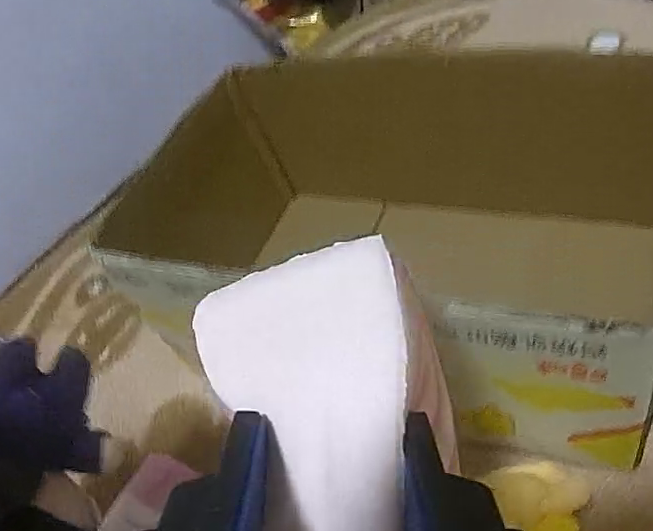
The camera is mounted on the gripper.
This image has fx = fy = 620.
Q: Range to the cardboard box at (531, 355) (millimetres)? Format: JSON
A: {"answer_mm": 189}
Q: What distance is point (315, 238) from the camera at (millimetres)? Format: JSON
A: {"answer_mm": 388}
Q: Looking at this photo, what's the depth of point (517, 284) (millimetres)? Format: JSON
A: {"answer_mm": 316}
Q: How much distance separates the camera from point (381, 469) (millimetres)? Format: JSON
A: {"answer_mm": 115}
Q: I want to know how far point (326, 451) is from the camera. I need it in millimetres. Format: JSON
A: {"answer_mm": 118}
